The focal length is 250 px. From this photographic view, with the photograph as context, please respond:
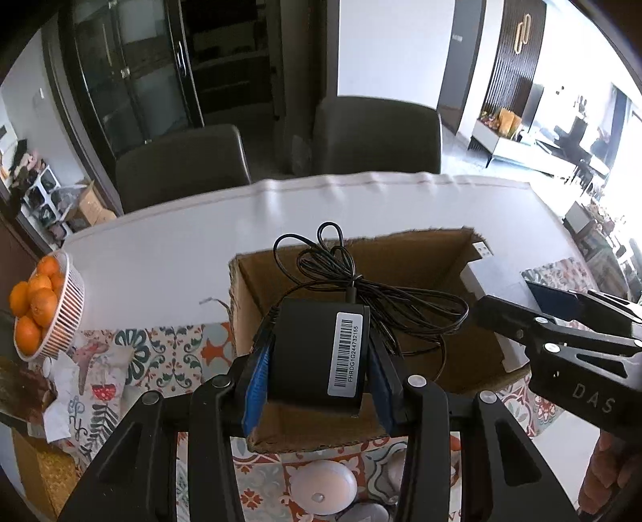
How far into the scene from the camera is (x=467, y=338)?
244mm

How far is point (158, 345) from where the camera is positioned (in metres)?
0.299

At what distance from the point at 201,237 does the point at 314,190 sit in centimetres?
23.8

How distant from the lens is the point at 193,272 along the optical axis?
1.214ft

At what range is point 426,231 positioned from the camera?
20.4 centimetres

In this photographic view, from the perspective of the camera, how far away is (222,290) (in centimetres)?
35.1

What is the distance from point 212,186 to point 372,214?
0.359 m

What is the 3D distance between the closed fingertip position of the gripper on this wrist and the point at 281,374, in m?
0.038

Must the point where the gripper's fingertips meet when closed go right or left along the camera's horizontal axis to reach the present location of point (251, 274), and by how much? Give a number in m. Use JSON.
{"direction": "left", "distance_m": 0.057}

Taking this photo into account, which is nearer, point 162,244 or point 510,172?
point 162,244

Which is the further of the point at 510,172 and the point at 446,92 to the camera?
the point at 446,92

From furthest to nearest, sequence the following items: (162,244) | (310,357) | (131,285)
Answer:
(162,244) → (131,285) → (310,357)

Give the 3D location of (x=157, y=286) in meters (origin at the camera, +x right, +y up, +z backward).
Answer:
(-0.273, -0.023, -0.354)

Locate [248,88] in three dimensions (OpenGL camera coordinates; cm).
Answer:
(-84.9, 223.3, -228.7)

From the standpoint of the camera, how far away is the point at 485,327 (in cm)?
11.3

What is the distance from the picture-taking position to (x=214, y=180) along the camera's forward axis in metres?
0.495

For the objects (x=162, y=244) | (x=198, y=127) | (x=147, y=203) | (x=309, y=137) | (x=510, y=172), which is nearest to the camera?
(x=162, y=244)

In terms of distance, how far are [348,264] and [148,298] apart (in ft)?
1.201

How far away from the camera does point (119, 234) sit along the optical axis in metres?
0.424

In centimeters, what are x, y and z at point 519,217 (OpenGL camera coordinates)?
(50.2, 14.0, -45.4)

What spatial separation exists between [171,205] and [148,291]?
0.218 meters

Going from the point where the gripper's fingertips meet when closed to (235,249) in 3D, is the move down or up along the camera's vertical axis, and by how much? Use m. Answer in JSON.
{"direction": "up", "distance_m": 0.074}

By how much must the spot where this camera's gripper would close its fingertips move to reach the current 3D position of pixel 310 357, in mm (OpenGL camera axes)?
(-3, -1, 31)

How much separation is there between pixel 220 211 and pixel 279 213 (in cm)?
12.0

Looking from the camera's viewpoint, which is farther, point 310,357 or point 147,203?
point 147,203

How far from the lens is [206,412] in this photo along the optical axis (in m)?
0.061

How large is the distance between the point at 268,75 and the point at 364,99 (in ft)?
8.511
